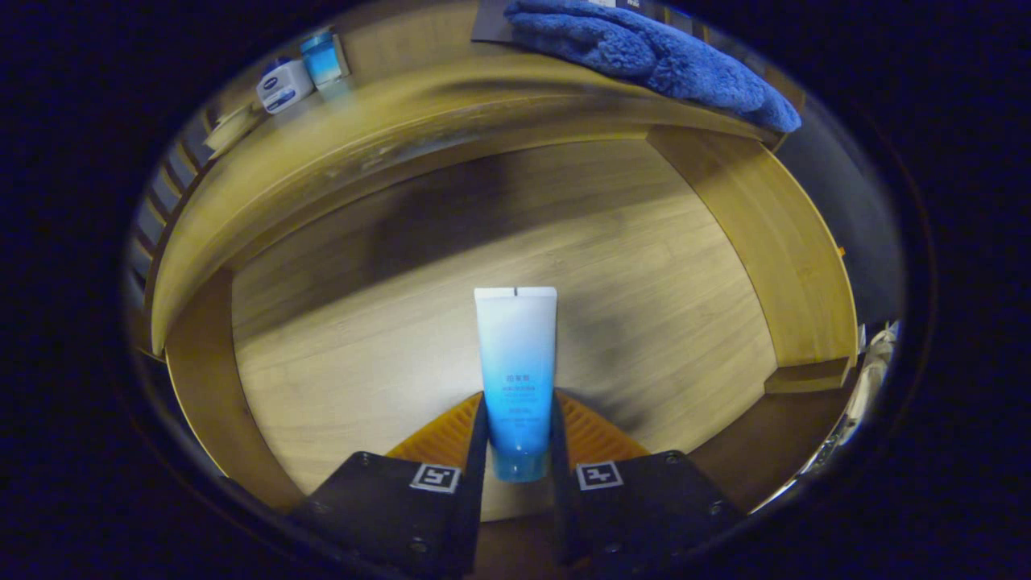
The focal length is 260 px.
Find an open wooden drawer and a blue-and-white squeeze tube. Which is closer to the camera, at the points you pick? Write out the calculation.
Open wooden drawer: at (628, 266), depth ≈ 18.1 cm
Blue-and-white squeeze tube: at (516, 362), depth ≈ 12.2 cm
Depths: 12.2 < 18.1
Closer to the camera: blue-and-white squeeze tube
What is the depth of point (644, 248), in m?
0.185
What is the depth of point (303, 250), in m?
0.176
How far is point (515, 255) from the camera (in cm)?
18.1
